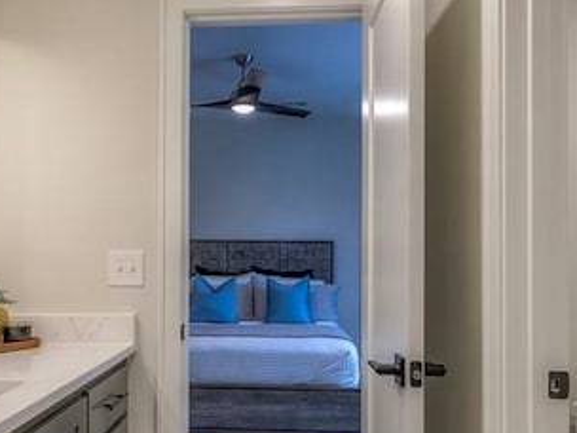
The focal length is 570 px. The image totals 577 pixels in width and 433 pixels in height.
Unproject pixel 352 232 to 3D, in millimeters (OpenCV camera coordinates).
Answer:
(629, 186, 5910)

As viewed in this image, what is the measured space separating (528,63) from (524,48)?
0.03m

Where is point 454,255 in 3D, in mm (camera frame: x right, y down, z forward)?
(423, 106, 1510)

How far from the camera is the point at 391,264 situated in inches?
59.4

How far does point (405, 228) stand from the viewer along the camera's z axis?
4.42 feet

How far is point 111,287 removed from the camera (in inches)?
79.2

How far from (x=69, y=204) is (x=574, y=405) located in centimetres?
183

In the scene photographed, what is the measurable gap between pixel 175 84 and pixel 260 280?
140 inches

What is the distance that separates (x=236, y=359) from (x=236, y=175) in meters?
2.65

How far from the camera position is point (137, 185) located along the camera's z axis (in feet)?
6.72

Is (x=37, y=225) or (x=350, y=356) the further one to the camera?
(x=350, y=356)

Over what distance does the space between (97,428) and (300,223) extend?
14.6 feet

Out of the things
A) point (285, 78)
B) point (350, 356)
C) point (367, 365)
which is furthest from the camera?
point (285, 78)

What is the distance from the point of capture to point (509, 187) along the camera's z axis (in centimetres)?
118

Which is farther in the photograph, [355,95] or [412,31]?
[355,95]

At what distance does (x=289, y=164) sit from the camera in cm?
597

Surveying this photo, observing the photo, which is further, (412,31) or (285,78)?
(285,78)

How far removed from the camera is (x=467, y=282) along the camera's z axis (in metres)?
1.40

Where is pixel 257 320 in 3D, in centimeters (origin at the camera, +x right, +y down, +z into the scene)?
(-30, 98, 527)

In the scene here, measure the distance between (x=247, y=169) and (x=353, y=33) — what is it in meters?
2.46

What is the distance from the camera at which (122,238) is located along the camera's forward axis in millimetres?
2029

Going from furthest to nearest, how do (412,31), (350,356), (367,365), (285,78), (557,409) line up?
(285,78)
(350,356)
(367,365)
(412,31)
(557,409)

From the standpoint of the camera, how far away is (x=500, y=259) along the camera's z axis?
1180 millimetres
